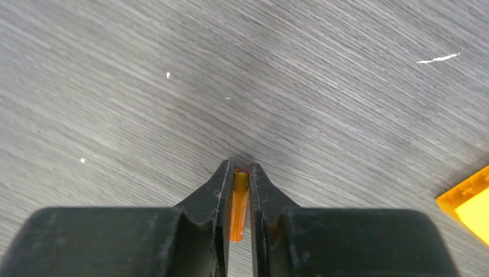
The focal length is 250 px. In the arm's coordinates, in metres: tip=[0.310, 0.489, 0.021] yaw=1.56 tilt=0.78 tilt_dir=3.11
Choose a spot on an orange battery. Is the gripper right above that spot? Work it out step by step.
Orange battery: pixel (241, 175)
Where the gripper would land: (240, 166)
Gap right in the image ≈ 0.001 m
Gap up in the image ≈ -0.001 m
Image right, in the arm's axes = (cos(yaw), sin(yaw)) = (cos(1.56), sin(1.56)) = (0.011, 1.000)
Image up, in the arm's axes = (-sin(yaw), cos(yaw)) = (-1.000, 0.011)
Move = gap right × image right + gap up × image up = 0.001 × (0.011, 1.000) + (-0.001) × (-1.000, 0.011) = (0.001, 0.001) m
Target = tip + move = (0.310, 0.489) + (0.001, 0.001) = (0.311, 0.490) m
Distance to move = √(0.001² + 0.001²) = 0.001 m
Lined up (within 0.02 m)? 0.001 < 0.02, so yes
